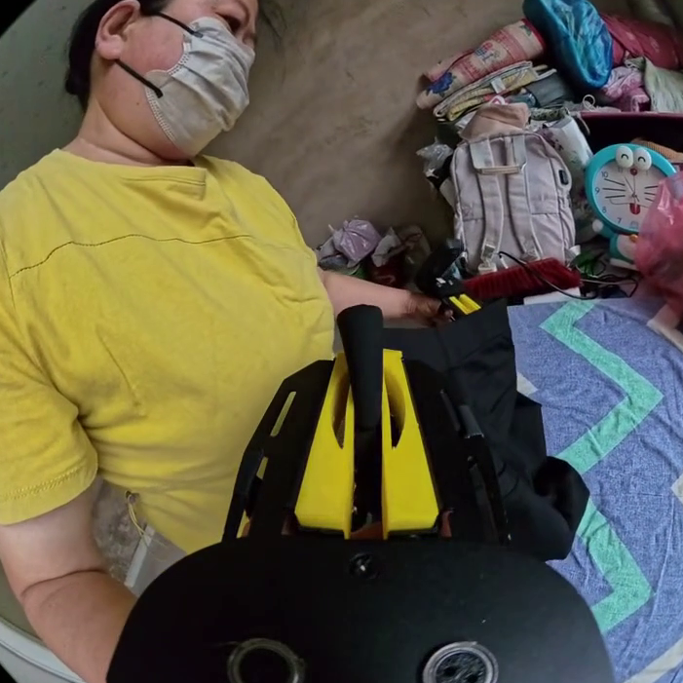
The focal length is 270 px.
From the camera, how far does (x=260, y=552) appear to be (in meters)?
0.045

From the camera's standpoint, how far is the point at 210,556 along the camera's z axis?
4.4 cm

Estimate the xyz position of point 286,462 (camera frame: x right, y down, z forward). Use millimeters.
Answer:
(-16, 33, 71)

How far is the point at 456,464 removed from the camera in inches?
2.61

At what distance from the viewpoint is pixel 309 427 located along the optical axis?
0.269 feet

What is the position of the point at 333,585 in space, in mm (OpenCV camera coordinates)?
(-2, 45, 39)

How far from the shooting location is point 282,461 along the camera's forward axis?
0.072 metres

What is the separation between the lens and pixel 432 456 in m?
0.070

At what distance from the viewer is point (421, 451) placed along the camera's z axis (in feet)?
0.234

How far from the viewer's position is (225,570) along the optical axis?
4.1 centimetres

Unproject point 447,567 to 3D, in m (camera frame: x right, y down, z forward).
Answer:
(0.020, 0.044, 0.039)

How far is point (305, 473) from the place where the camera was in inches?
2.69

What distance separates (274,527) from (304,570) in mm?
16
